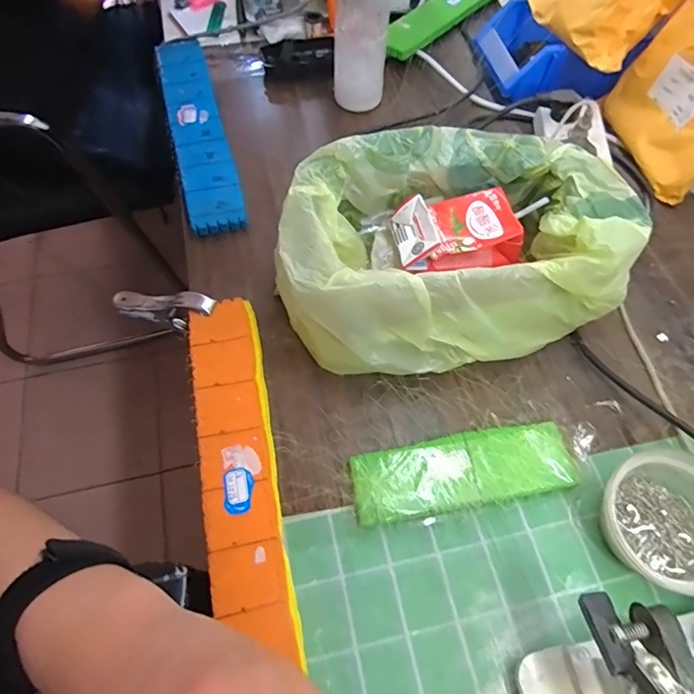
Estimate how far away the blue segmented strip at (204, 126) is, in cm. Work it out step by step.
Edge pixels: (172, 40), (220, 233)
Actual size ≈ 25.0 cm
Apparent size = √((220 − 172)² + (233 − 40)²) = 199 px
Focal length ≈ 490 px
Distance = focal length × actual size ÷ apparent size = 490 × 25.0 ÷ 199 = 61.6 cm
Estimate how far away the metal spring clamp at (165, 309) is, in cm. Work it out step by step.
Edge pixels: (112, 304), (216, 304)
Actual size ≈ 10.4 cm
Apparent size = 216 − 112 = 104 px
Distance = focal length × actual size ÷ apparent size = 490 × 10.4 ÷ 104 = 49.0 cm
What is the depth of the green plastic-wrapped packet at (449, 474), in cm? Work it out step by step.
Edge pixels: (354, 493), (568, 448)
Actual size ≈ 18.2 cm
Apparent size = √((568 − 354)² + (493 − 448)²) = 219 px
Distance = focal length × actual size ÷ apparent size = 490 × 18.2 ÷ 219 = 40.7 cm
